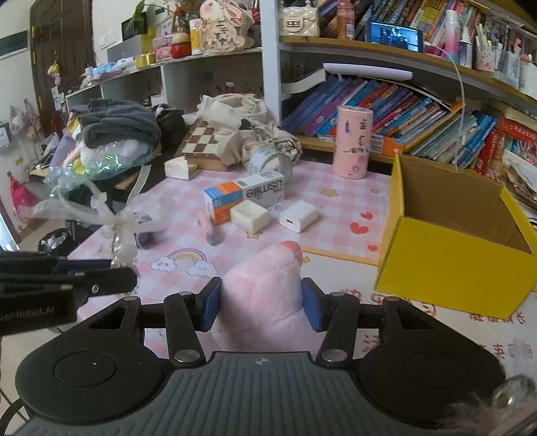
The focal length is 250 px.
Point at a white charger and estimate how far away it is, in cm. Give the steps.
Position in the image: (301, 214)
Endpoints: (285, 227), (312, 204)
Size in pixels = √((312 − 285)² + (227 − 204)²) = 35 px
True size ≈ 6.1 cm
Depth = focal length × true size / size in pixels = 250 × 6.1 / 35 = 43.6 cm
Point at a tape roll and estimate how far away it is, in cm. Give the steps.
Position in the image: (263, 159)
Endpoints: (249, 160), (292, 165)
Size in pixels = √((292 − 249)² + (165 − 160)²) = 43 px
True size ≈ 9.0 cm
Depth = focal length × true size / size in pixels = 250 × 9.0 / 43 = 52.3 cm
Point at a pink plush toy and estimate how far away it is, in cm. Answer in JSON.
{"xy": [261, 317], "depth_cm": 12.1}
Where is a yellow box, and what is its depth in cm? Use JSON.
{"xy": [459, 244], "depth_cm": 20.3}
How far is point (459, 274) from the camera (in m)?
0.217
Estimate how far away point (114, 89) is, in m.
0.908
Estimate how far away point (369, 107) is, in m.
0.595
